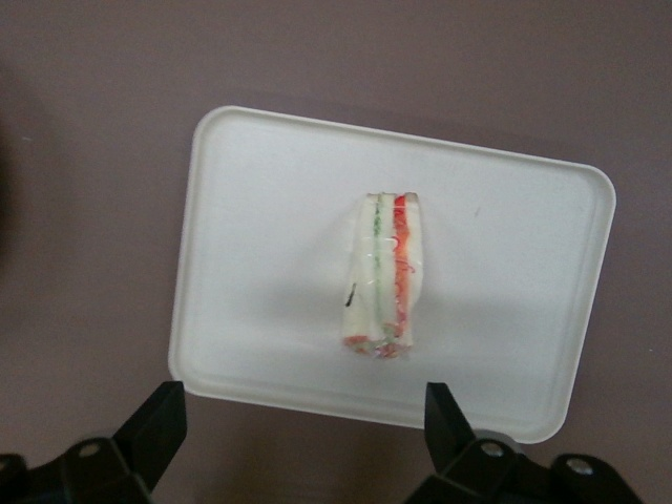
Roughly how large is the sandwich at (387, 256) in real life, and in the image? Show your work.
True size: about 14.1 cm
Opposite edges: (374, 353), (396, 195)
Size in the image = sqrt((396 - 374)^2 + (353 - 195)^2) = 160 px
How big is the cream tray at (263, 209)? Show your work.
True size: about 38.6 cm
Opposite edges: (180, 245), (590, 310)
Size in the image = sqrt((590 - 180)^2 + (310 - 245)^2) = 415 px
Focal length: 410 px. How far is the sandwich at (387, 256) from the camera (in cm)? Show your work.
Depth = focal length * true size / size in the image = 410 * 14.1 / 160 = 36.1 cm
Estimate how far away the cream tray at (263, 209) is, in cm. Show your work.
Depth = focal length * true size / size in the image = 410 * 38.6 / 415 = 38.1 cm
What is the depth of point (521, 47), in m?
0.35
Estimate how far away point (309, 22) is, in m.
0.35
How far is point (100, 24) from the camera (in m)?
0.35
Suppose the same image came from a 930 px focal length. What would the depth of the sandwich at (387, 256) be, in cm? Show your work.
Depth = focal length * true size / size in the image = 930 * 14.1 / 160 = 82.0 cm
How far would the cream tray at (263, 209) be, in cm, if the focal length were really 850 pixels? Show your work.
Depth = focal length * true size / size in the image = 850 * 38.6 / 415 = 79.1 cm
